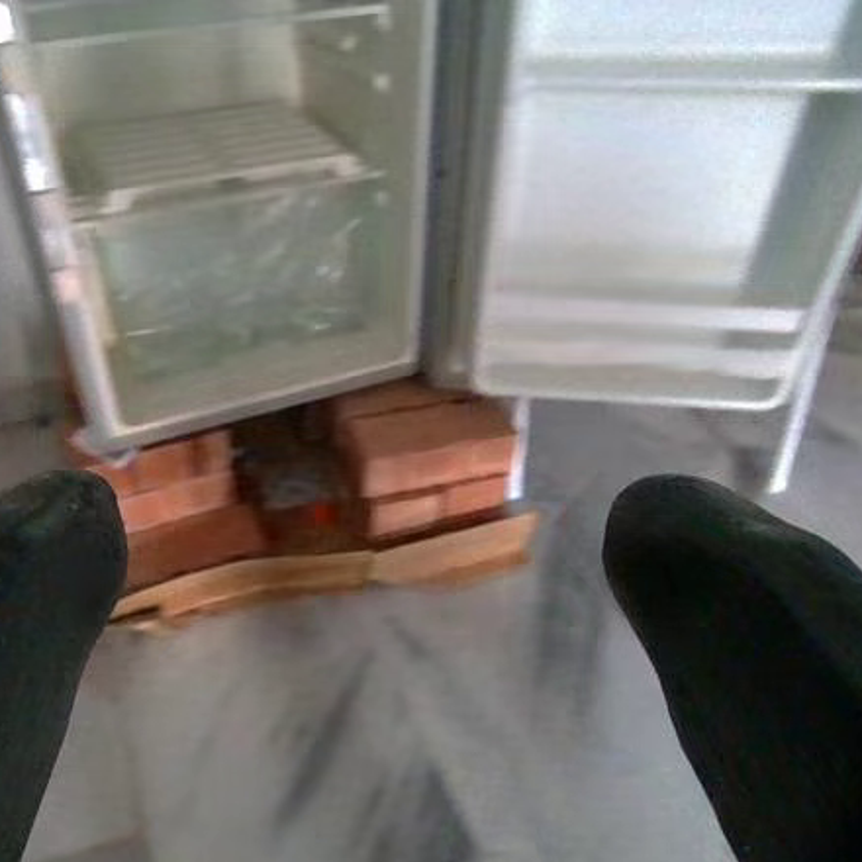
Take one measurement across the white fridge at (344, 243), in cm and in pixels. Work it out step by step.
True size ≈ 83.0 cm
Edge pixels: (36, 243), (857, 243)
Size in the image = 857 - 36 = 821 px
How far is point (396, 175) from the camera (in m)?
0.948
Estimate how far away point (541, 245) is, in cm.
91.7
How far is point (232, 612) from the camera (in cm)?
105.4
